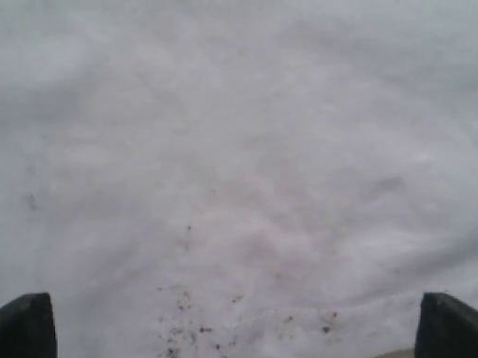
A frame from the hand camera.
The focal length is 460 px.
sideways offset of the shirt at column 236, row 234 from fingertips	1 mm to the left
up/down move to align with the shirt at column 236, row 234 (tool frame)	15 mm up
